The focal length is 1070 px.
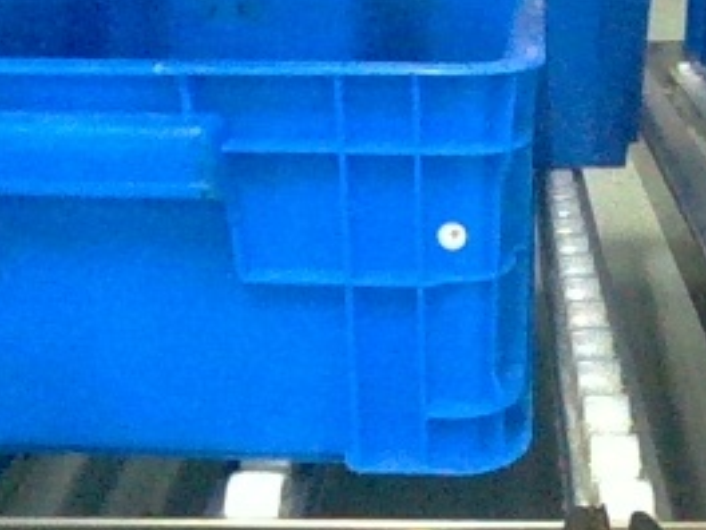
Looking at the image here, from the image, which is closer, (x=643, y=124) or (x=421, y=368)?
(x=421, y=368)

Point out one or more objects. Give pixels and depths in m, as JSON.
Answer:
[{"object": "crate", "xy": [140, 196], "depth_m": 0.374}]

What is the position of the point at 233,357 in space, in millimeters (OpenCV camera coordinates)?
(-44, 36, 415)

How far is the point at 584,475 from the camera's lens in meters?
0.440

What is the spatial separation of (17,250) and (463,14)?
0.433m

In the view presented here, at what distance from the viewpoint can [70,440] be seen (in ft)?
1.461

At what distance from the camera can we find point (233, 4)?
0.787 meters

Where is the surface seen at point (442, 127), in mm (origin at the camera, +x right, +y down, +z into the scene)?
(31, -46, 364)

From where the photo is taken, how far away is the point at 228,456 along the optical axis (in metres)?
0.440

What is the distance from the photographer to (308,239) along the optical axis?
1.273 feet

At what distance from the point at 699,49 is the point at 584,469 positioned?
0.774 meters

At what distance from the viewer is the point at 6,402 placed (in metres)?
0.442

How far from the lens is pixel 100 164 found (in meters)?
0.374

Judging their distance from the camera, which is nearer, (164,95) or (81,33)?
(164,95)

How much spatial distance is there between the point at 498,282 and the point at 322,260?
0.065m

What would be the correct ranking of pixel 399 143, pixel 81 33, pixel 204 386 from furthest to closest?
pixel 81 33
pixel 204 386
pixel 399 143

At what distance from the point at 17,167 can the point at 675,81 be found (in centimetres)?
89.5

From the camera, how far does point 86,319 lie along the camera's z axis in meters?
0.419
